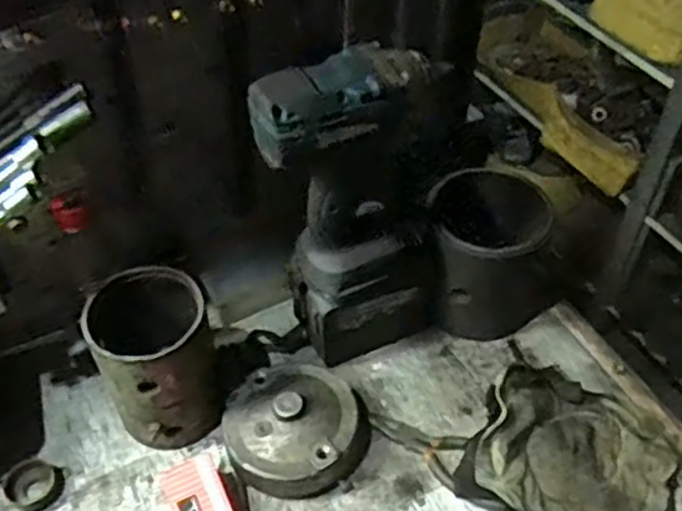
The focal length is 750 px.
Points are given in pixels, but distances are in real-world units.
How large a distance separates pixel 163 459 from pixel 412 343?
0.806 feet

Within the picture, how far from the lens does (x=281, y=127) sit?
482 mm

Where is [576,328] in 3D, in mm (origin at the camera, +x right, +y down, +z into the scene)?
(228, 71, 719)

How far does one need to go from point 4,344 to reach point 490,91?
4.627ft

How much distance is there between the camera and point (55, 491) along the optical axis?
0.61 meters

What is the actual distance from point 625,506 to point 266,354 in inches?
13.02

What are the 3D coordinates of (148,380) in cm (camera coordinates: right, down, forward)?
(-14.5, 9.5, 56.8)

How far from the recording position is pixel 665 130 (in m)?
1.38

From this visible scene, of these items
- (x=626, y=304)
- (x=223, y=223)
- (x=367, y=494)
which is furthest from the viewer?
(x=626, y=304)

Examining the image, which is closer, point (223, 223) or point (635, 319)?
point (223, 223)

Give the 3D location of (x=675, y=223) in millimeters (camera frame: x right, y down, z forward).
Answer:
(665, -63, 1477)

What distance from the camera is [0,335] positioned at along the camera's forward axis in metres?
0.65

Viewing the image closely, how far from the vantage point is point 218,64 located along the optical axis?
565mm

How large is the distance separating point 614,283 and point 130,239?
4.280 feet

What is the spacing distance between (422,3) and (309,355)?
0.33 m

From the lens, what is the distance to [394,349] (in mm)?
705

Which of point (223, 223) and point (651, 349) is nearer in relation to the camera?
point (223, 223)

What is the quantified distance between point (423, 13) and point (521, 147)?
1204 millimetres

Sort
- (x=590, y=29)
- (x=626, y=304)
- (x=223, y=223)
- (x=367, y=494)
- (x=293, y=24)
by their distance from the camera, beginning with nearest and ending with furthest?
(x=293, y=24), (x=367, y=494), (x=223, y=223), (x=590, y=29), (x=626, y=304)

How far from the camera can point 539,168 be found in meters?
1.74

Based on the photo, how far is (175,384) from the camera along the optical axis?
571 mm

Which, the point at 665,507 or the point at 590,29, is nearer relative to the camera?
the point at 665,507

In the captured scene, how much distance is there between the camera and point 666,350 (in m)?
1.65
